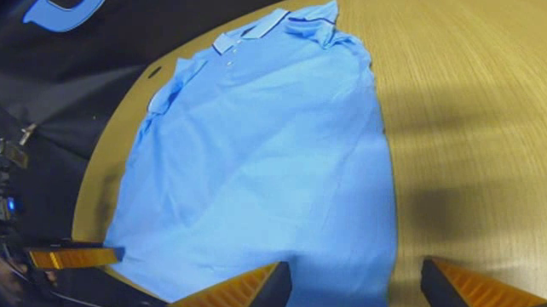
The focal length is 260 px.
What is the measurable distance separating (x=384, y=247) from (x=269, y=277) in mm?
82

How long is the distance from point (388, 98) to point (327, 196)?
4.60 inches

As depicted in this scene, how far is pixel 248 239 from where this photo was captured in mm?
207

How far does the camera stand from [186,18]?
2.071 ft

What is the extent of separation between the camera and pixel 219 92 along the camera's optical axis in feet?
1.234

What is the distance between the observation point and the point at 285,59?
335 mm

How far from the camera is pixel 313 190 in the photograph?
0.659ft

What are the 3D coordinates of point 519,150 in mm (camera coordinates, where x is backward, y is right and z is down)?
(-126, 179, -9)

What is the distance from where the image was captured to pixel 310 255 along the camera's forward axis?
173 millimetres

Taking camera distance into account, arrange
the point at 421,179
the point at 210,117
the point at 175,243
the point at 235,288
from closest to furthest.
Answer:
the point at 235,288 → the point at 421,179 → the point at 175,243 → the point at 210,117

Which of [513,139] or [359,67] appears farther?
[359,67]

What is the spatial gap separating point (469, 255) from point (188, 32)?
2.940ft

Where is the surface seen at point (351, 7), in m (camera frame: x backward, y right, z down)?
(-0.358, 0.107, -0.292)

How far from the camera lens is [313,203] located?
194 mm

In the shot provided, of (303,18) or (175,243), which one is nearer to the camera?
(175,243)

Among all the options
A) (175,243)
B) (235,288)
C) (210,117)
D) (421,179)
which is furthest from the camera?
(210,117)

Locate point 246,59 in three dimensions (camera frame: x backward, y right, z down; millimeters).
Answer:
(-399, -55, -174)

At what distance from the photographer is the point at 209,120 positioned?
1.100 ft

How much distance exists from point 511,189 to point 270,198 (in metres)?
0.193

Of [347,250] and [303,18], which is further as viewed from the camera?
[303,18]

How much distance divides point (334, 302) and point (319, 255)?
4.1 cm

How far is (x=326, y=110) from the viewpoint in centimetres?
24.1

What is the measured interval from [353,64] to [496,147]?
18.0cm
